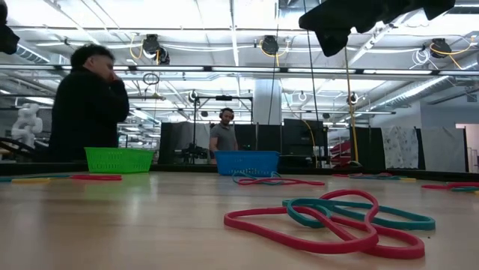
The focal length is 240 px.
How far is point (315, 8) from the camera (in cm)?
30.5
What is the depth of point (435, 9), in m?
0.343
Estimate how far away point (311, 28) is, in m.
0.317
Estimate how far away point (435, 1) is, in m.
0.340
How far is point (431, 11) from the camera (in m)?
0.350
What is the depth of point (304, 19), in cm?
30.6
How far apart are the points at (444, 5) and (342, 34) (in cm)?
14.4
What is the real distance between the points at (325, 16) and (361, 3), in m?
0.041
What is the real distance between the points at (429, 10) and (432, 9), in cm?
0.6
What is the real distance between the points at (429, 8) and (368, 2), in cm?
14.2
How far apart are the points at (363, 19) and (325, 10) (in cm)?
4.7
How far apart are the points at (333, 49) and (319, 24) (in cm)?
8.8
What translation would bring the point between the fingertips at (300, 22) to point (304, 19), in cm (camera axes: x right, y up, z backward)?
0.4, 0.2, 0.4
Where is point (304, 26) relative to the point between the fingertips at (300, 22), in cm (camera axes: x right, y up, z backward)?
0.5, -0.5, 0.0
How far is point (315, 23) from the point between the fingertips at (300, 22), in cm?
1.9
